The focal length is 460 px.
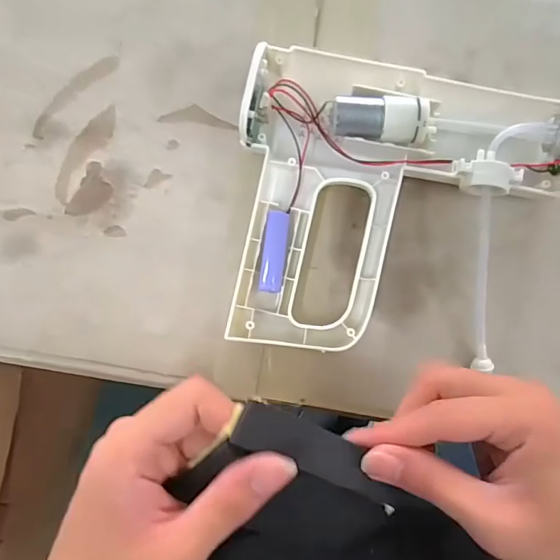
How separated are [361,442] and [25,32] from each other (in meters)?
0.326

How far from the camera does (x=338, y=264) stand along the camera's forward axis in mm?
314

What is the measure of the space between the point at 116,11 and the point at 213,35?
0.064m

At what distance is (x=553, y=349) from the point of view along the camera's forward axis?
305 mm

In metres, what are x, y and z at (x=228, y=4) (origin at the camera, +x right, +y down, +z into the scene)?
(-0.033, -0.183, 0.324)

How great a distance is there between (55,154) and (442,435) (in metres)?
0.291

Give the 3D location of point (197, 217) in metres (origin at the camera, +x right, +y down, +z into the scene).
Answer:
(-0.054, -0.041, 0.318)

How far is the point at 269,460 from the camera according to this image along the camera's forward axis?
0.630ft

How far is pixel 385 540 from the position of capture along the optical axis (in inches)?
13.82

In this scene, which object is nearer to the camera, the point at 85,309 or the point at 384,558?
the point at 85,309

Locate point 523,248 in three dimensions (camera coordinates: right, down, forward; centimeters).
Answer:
(17.1, -2.2, 31.5)

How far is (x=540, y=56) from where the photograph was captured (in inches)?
12.72

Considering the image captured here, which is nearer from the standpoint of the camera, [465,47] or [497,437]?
[497,437]

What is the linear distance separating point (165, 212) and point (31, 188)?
0.280 ft

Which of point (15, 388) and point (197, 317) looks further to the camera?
point (15, 388)

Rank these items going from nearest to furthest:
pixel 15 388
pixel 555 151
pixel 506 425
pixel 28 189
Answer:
pixel 506 425
pixel 555 151
pixel 28 189
pixel 15 388

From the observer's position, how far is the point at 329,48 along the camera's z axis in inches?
12.72

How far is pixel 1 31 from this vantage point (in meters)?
0.321

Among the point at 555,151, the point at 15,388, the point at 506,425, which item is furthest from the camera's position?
the point at 15,388

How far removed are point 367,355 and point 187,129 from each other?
193 millimetres

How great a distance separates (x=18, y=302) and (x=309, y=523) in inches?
10.35

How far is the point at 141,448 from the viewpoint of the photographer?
196 millimetres

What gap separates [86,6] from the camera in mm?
322
